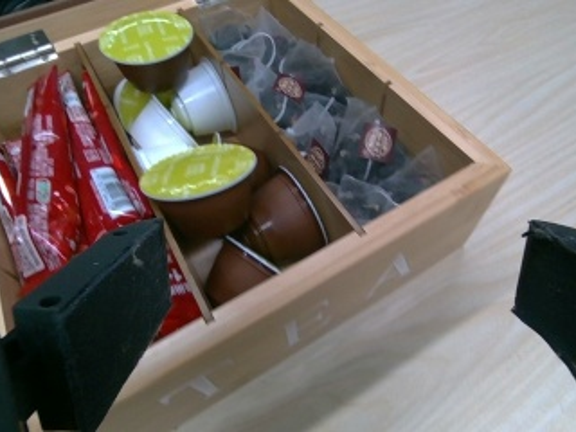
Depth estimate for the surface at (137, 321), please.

8.2 centimeters.

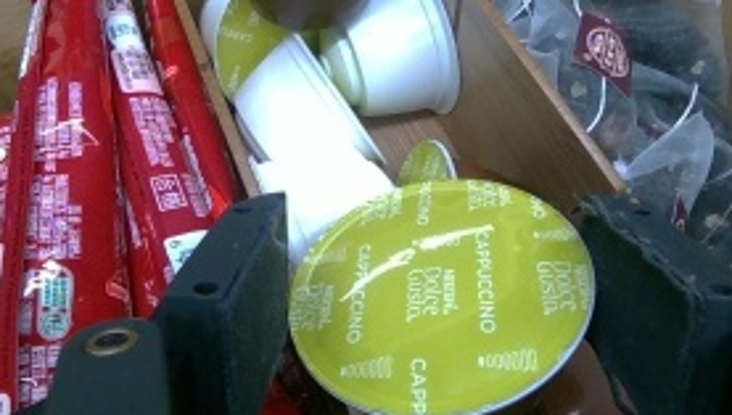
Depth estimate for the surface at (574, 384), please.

11.7 centimeters.

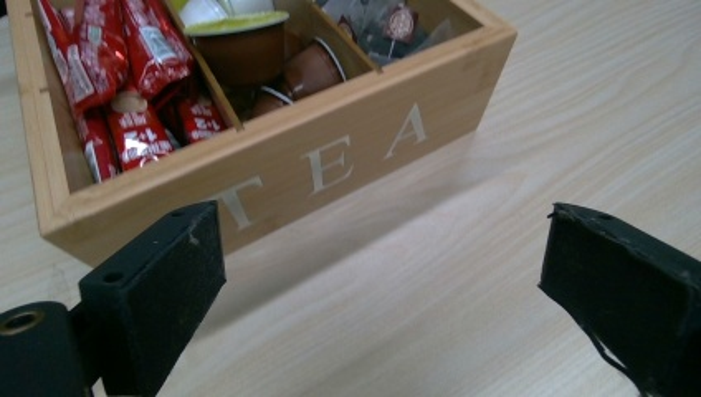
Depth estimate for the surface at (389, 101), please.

17.3 centimeters.

